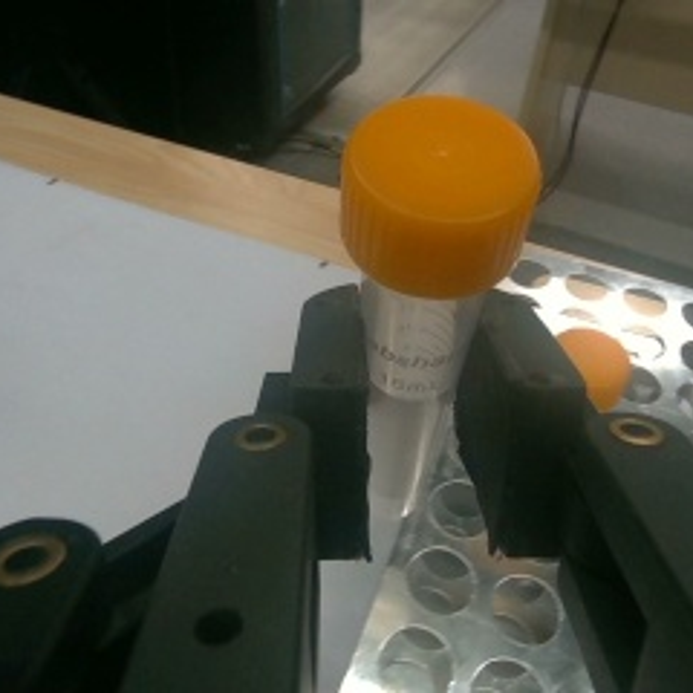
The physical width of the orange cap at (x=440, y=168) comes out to 0.019 m.
